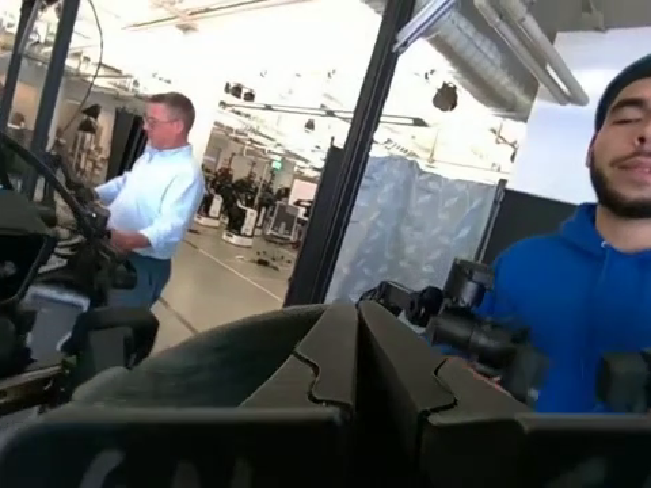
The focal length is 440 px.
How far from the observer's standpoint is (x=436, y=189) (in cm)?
250.7

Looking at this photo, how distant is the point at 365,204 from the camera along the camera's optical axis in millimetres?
2720

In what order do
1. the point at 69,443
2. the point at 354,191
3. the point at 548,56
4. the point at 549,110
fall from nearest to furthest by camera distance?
the point at 69,443 < the point at 354,191 < the point at 548,56 < the point at 549,110

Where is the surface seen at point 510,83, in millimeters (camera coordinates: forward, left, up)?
(3557, -1502, 1304)

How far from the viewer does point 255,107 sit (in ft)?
15.741

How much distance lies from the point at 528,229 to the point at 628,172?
5.562 feet

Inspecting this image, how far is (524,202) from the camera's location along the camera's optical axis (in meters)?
2.223

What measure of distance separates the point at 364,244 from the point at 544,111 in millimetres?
1866

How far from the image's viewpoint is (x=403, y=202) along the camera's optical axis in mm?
2604

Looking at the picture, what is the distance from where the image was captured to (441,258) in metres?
2.484

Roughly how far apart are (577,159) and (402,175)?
1439 mm

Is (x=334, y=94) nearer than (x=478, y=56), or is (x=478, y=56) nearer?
(x=478, y=56)

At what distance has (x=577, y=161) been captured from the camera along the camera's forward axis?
3.104m

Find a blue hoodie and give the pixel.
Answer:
(621, 298)

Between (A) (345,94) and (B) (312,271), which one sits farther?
(A) (345,94)

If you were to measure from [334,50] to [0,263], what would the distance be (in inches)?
184.93

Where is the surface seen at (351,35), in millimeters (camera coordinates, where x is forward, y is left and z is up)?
(4394, -264, 2082)

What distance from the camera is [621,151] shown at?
61.0cm
